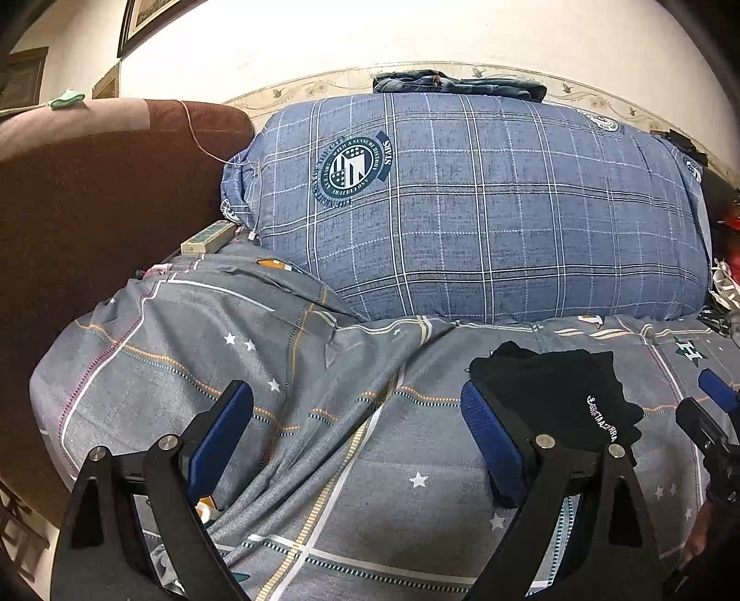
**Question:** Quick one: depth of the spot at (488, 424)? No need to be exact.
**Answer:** about 3 inches

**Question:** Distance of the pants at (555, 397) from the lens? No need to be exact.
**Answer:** about 9 inches

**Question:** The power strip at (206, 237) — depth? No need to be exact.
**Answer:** about 19 inches

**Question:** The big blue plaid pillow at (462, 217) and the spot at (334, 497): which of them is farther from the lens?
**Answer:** the big blue plaid pillow at (462, 217)

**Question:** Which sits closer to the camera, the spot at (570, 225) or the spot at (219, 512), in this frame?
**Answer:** the spot at (219, 512)

